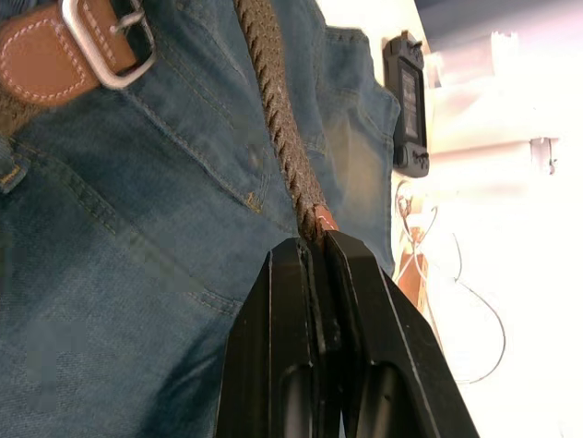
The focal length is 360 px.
pixel (60,210) depth from viewpoint (centimeters): 14.4
pixel (521,306) depth from viewpoint (centimeters): 51.4
pixel (197,103) depth from viewpoint (centimeters): 20.1
pixel (531,372) depth from viewpoint (centimeters): 47.9
pixel (397,170) depth from viewpoint (centimeters): 49.3
pixel (331,82) depth from viewpoint (centimeters): 34.4
